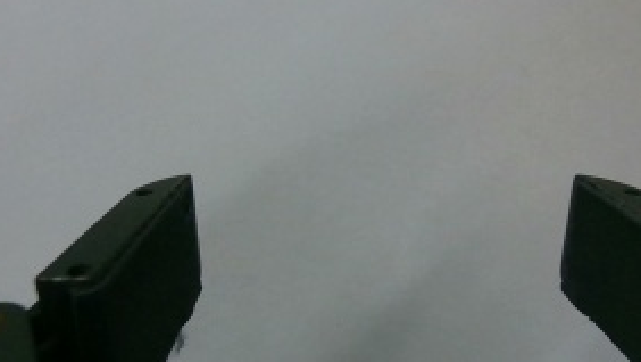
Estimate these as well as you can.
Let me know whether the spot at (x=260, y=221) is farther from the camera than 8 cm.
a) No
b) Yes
b)
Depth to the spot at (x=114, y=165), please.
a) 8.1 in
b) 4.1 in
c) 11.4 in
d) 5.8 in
a)
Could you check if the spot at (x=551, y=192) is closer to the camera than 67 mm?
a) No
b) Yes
a)
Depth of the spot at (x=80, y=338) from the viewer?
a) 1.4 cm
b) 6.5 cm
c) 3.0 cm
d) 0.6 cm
b)
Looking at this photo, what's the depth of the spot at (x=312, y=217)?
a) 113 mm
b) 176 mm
b)
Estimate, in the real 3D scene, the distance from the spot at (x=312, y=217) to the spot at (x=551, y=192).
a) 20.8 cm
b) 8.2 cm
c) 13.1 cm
b)
